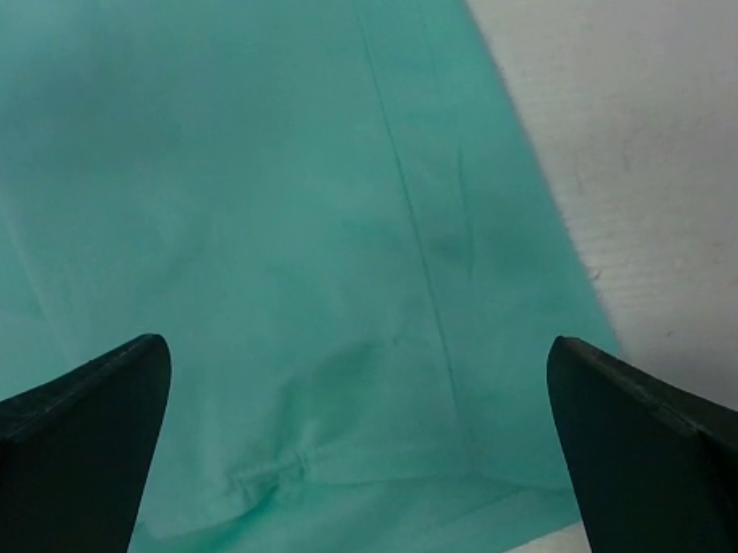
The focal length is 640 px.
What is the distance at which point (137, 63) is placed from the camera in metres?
0.284

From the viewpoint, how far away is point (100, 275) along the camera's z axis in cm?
28.0

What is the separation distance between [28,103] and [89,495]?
26.3cm

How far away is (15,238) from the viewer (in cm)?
30.1

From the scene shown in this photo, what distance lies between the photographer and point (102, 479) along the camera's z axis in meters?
0.112

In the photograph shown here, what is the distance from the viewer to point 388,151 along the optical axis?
0.787 feet

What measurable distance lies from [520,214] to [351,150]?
0.070 m

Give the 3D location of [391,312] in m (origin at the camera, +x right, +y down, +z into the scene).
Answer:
(0.008, 0.013, 0.233)

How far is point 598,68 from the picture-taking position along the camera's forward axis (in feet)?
0.713

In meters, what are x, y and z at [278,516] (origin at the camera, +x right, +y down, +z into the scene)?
(-0.035, 0.092, 0.243)

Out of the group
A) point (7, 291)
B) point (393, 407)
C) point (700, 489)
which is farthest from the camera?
point (7, 291)

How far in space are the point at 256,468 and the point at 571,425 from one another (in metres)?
0.149

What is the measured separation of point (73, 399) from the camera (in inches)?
4.02

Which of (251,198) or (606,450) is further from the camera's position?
(251,198)

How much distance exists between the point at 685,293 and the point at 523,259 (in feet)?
0.171

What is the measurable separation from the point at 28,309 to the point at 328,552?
179 millimetres

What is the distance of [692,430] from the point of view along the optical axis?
0.087m

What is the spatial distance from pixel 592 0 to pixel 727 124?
6.3cm

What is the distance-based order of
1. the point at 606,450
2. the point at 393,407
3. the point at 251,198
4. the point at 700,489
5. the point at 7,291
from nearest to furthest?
1. the point at 700,489
2. the point at 606,450
3. the point at 393,407
4. the point at 251,198
5. the point at 7,291

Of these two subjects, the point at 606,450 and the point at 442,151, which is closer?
the point at 606,450

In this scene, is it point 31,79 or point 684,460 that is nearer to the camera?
point 684,460

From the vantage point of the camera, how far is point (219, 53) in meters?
0.270

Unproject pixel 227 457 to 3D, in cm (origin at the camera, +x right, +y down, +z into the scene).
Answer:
(-5.6, 7.1, 25.0)
